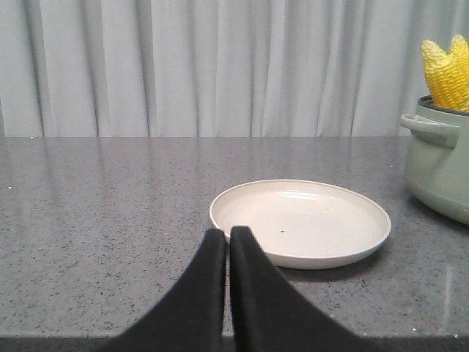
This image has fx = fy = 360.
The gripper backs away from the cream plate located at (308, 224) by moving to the left.
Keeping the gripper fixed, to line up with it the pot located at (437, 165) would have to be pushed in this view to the left.
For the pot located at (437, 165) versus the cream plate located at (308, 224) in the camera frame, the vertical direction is up.
